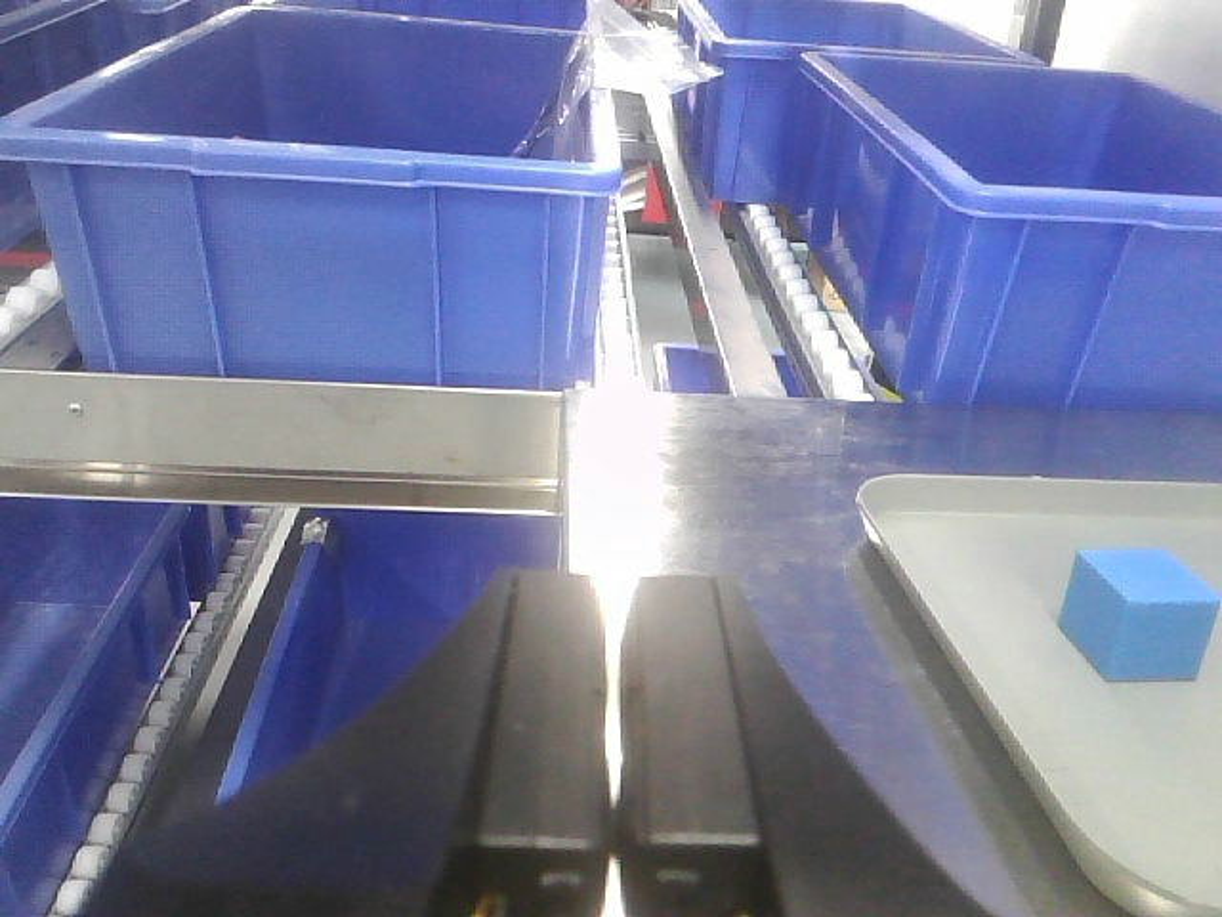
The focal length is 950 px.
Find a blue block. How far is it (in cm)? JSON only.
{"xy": [1138, 612], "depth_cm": 33.1}
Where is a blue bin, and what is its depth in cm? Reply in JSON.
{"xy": [90, 572], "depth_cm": 106.7}
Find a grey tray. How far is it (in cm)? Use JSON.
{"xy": [1117, 759], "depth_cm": 31.6}
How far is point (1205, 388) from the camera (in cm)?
61.1
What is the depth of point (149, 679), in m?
1.102
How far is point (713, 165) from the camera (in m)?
0.923
